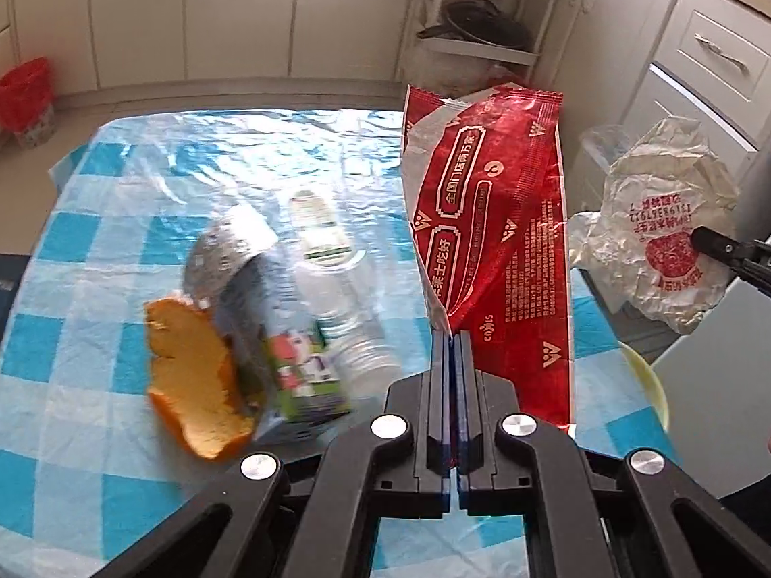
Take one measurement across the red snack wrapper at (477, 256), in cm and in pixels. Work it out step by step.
True size ≈ 4.9 cm
Endpoints: (420, 259), (566, 252)
Size in the image = √((566 − 420)² + (259 − 252)²) = 146 px
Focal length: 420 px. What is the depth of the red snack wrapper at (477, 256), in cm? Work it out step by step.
Distance from the camera = focal length × true size / size in the image = 420 × 4.9 / 146 = 14.1 cm
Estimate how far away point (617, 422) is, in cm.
26.0
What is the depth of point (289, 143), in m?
0.416
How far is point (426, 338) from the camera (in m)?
0.289
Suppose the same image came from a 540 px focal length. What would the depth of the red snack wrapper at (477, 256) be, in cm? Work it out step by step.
Distance from the camera = focal length × true size / size in the image = 540 × 4.9 / 146 = 18.1 cm
